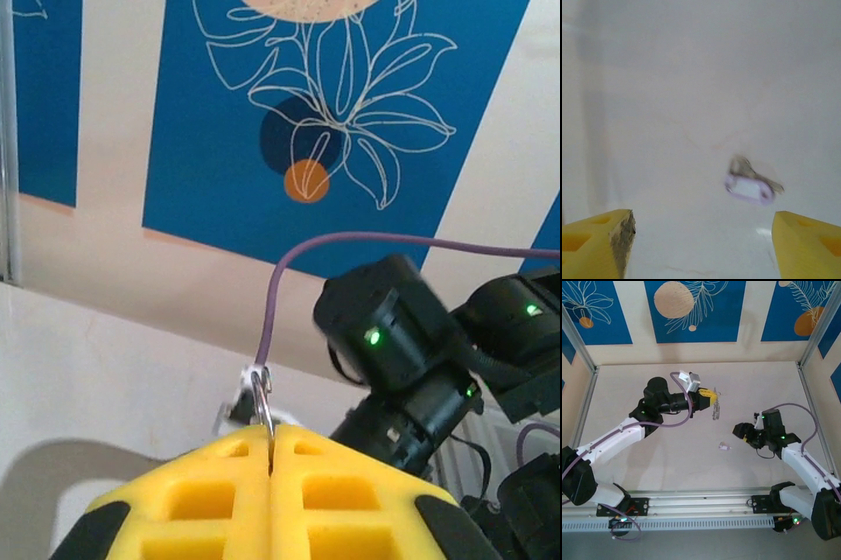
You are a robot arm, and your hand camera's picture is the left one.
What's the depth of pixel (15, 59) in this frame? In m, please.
0.624
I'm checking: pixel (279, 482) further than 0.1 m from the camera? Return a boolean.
false
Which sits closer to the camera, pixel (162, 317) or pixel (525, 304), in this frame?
pixel (525, 304)
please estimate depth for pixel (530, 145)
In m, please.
0.570
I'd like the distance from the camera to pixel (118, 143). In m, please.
0.651
